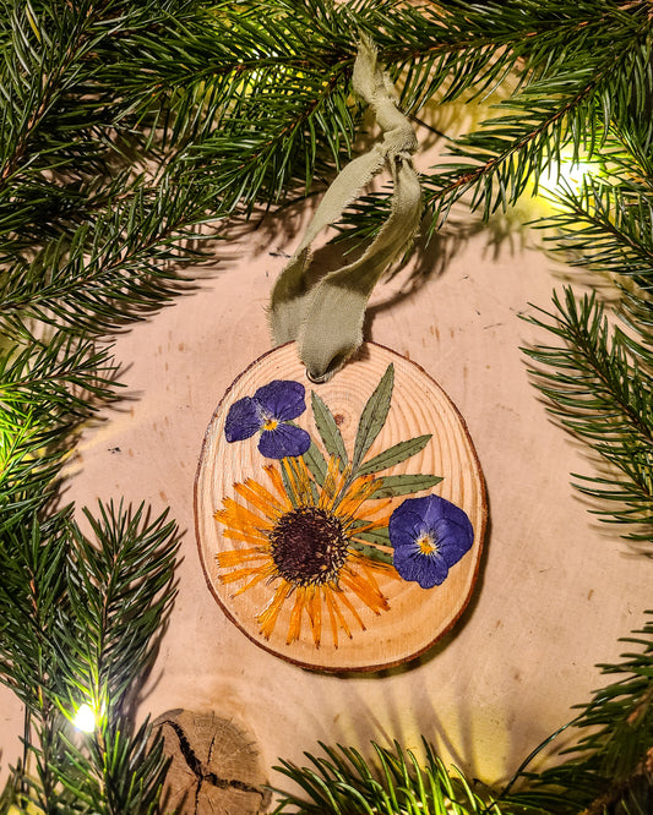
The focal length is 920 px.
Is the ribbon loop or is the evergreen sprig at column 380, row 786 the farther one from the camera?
the ribbon loop

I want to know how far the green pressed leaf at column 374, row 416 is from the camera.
about 24.5 centimetres

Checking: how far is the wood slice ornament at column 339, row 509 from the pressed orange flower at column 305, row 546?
about 1.3 centimetres

